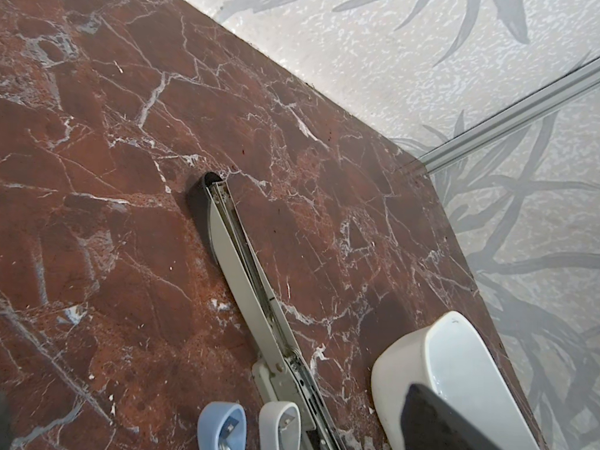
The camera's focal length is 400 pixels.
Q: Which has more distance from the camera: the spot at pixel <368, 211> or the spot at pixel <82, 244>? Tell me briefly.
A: The farther one is the spot at pixel <368, 211>.
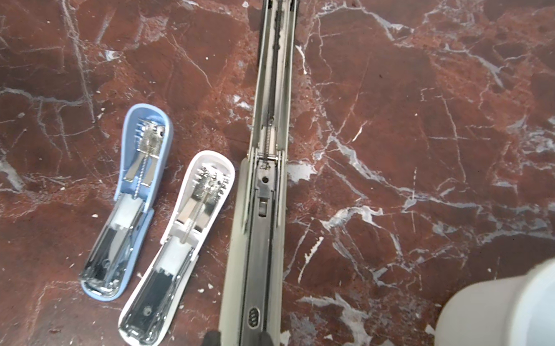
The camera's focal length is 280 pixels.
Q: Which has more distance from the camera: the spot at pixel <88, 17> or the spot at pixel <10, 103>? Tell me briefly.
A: The farther one is the spot at pixel <88, 17>.
